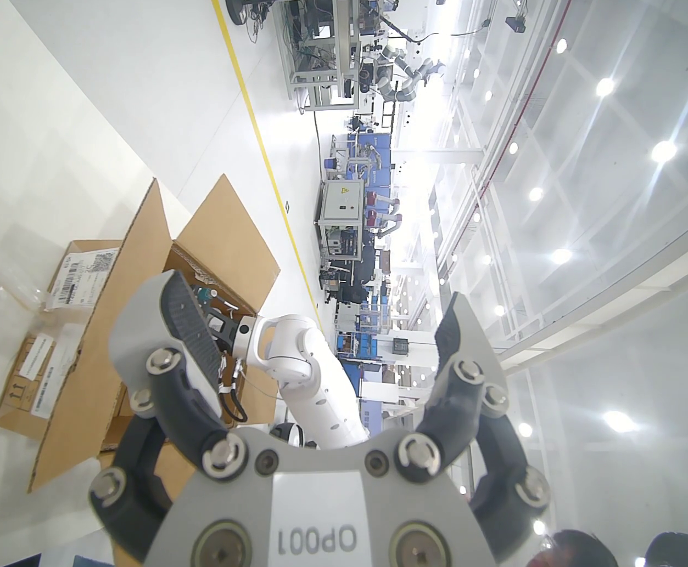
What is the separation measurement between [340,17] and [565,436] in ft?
19.089

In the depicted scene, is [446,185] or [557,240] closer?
[557,240]

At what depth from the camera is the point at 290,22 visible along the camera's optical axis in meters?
2.672

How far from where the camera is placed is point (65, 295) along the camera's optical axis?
307mm

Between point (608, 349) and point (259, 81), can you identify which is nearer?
point (259, 81)

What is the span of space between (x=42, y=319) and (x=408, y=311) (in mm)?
7169

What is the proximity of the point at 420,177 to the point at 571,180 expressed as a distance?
11.610ft

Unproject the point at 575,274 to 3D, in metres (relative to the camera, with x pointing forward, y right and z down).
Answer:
(3.708, 3.238, -0.123)

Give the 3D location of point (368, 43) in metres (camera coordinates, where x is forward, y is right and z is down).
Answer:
(3.513, 0.351, -3.369)

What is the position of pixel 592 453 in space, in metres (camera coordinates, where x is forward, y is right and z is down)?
(3.199, 3.113, 2.127)

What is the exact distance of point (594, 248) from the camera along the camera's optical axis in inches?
133.21

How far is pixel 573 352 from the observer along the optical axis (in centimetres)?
372.8

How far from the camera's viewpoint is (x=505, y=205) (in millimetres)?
5188

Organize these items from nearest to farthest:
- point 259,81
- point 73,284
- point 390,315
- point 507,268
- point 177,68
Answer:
point 73,284 → point 177,68 → point 259,81 → point 507,268 → point 390,315

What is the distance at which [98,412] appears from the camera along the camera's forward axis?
213 mm

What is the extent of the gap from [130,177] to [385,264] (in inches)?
251.64

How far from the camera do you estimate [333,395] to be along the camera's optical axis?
40.7 centimetres

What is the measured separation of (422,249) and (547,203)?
2.991m

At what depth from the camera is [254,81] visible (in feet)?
6.909

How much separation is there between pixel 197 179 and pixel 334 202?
12.316ft

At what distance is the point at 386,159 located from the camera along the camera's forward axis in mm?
6082

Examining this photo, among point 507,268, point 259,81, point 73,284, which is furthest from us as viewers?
point 507,268

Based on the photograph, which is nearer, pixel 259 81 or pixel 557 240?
pixel 259 81
